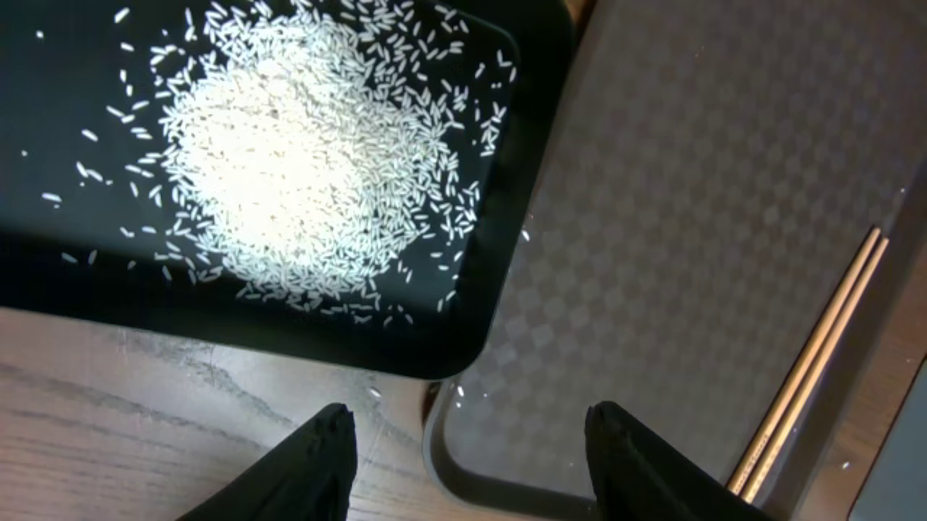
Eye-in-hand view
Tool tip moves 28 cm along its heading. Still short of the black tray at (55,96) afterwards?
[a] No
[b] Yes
[a] No
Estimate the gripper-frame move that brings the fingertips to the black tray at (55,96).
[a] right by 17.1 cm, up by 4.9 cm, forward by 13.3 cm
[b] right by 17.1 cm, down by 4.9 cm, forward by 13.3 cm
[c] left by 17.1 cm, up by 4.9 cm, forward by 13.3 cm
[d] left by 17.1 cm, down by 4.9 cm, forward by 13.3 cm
[c] left by 17.1 cm, up by 4.9 cm, forward by 13.3 cm
